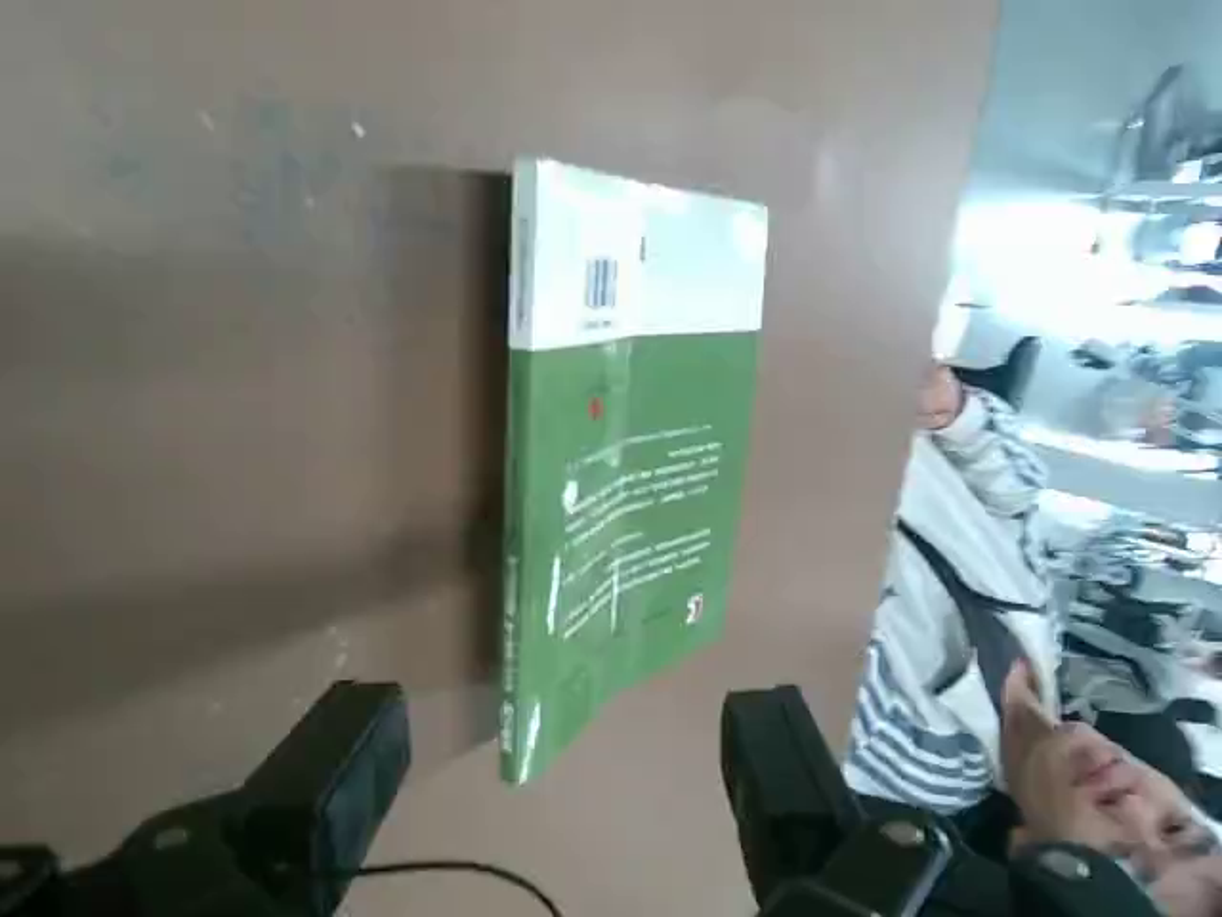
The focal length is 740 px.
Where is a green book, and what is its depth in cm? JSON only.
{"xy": [634, 276], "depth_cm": 30.1}
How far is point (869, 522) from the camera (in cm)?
59.3
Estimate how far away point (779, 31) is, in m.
0.358
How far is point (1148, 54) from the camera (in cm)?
360.0
